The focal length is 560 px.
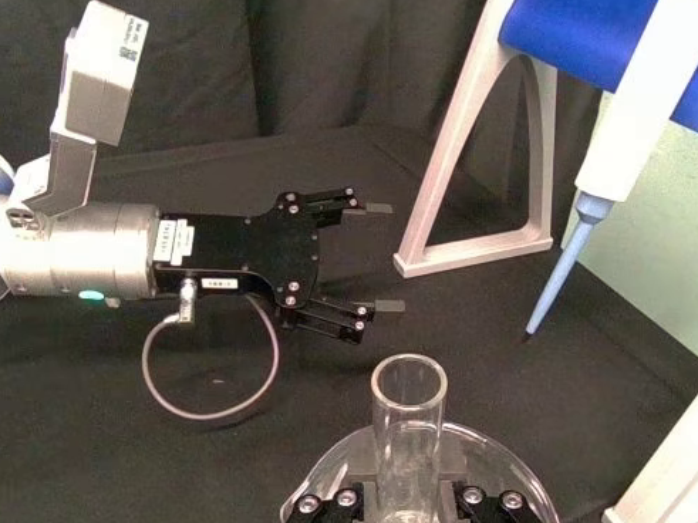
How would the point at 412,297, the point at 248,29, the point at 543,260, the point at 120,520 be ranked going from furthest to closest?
1. the point at 248,29
2. the point at 543,260
3. the point at 412,297
4. the point at 120,520

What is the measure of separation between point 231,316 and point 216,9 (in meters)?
0.389

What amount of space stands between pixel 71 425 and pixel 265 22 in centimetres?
52.3

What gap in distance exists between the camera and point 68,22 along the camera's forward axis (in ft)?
2.025

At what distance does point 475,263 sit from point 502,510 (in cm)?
41.0

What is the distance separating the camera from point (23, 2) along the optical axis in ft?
1.957

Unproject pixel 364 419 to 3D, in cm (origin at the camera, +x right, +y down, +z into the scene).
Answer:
(1.1, 10.9, 38.1)

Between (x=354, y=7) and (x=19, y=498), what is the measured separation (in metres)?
0.631

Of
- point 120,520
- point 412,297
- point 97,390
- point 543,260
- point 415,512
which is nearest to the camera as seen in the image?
point 415,512

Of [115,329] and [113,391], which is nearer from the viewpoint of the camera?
[113,391]

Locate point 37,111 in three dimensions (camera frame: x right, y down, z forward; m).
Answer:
(-0.364, -0.175, 0.662)

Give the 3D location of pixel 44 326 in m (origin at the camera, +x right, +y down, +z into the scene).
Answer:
(-0.240, 0.051, 0.443)

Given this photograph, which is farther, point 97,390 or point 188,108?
point 188,108

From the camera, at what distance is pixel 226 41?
67.6 centimetres

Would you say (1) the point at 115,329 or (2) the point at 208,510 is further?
(1) the point at 115,329

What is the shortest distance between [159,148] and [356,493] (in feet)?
2.177

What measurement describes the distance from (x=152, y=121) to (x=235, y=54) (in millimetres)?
132

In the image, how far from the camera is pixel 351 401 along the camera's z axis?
1.290ft

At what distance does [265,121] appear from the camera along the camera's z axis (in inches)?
30.18

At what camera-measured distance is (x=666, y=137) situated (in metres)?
0.742

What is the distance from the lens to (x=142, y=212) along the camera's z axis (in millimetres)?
330

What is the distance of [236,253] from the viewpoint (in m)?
0.337

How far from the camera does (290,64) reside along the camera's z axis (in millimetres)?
733
